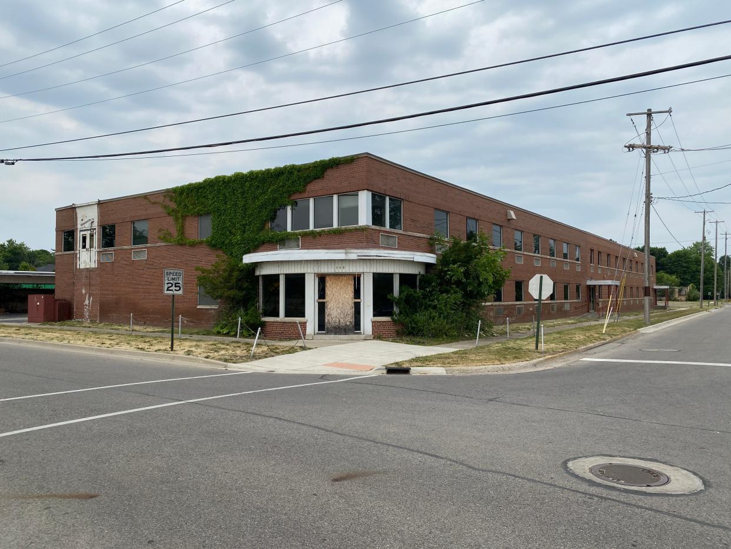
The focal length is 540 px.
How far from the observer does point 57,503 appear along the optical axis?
473cm

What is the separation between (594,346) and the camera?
19.9 metres

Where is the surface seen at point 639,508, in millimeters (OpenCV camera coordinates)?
(2354, 2010, 4637)

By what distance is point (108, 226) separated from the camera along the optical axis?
3241 cm

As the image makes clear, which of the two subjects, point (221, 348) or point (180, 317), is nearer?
point (221, 348)

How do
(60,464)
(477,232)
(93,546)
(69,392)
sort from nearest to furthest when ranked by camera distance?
(93,546)
(60,464)
(69,392)
(477,232)

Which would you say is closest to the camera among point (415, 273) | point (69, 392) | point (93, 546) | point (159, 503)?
point (93, 546)

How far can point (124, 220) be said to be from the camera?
103 ft

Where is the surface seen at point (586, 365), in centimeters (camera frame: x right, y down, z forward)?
(613, 252, 1496)

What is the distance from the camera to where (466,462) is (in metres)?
5.93

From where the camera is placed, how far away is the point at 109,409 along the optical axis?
875cm

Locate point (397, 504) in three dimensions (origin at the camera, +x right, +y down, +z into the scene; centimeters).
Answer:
(28, 200, 470)

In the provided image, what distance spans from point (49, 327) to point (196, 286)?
9409mm

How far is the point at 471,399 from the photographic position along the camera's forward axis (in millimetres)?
9789

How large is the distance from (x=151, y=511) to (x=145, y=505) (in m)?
0.16

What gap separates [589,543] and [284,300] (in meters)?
19.1

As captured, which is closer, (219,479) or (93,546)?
(93,546)

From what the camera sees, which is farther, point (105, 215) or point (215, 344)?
point (105, 215)

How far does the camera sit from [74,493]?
4957mm

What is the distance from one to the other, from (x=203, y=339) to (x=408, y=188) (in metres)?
10.7

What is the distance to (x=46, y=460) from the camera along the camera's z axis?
596 cm

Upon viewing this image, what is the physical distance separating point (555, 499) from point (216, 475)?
10.7ft

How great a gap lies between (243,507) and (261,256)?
1820cm
